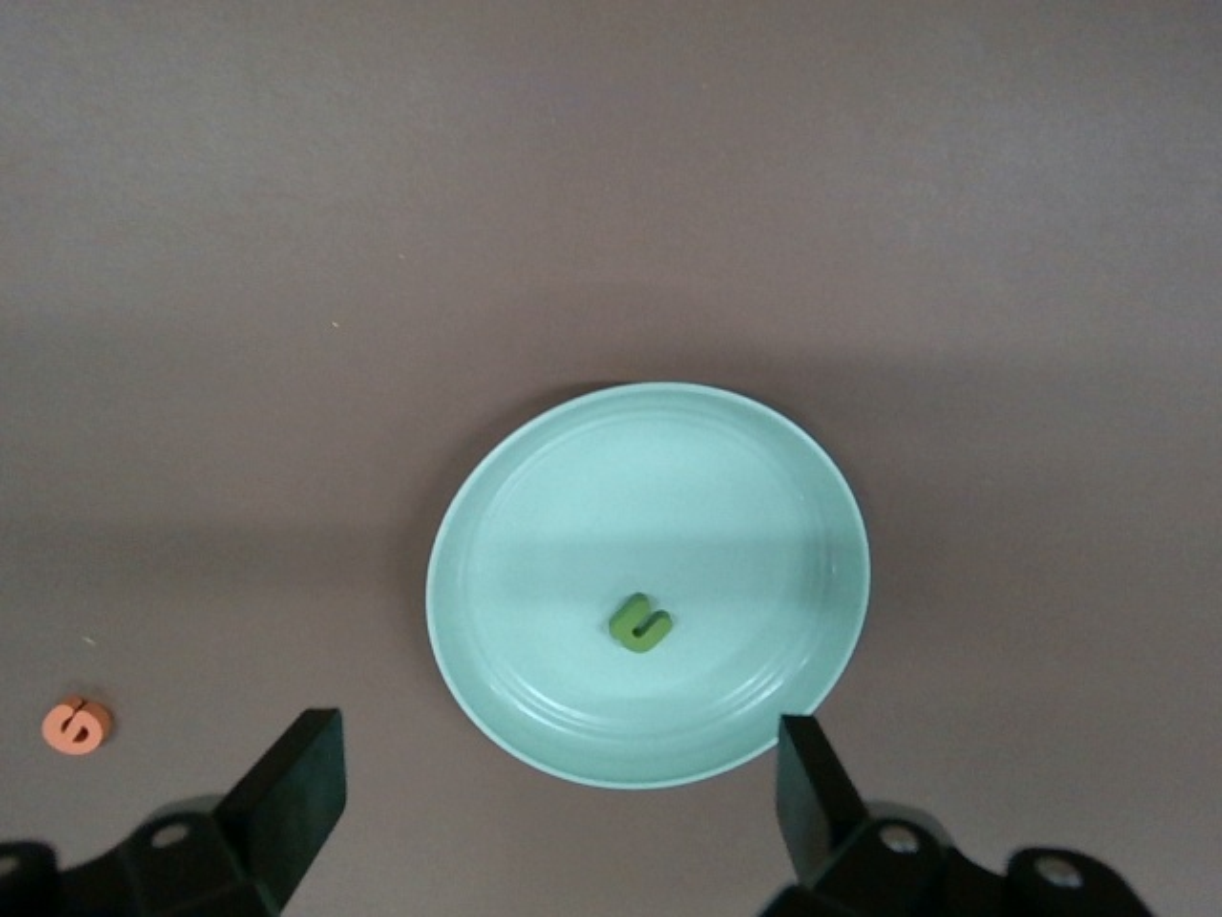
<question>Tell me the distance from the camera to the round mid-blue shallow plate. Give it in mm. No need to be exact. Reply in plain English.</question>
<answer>The z-distance from the camera to the round mid-blue shallow plate is 335 mm.</answer>
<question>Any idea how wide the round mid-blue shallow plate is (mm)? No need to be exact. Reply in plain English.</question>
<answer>The breadth of the round mid-blue shallow plate is about 196 mm.</answer>
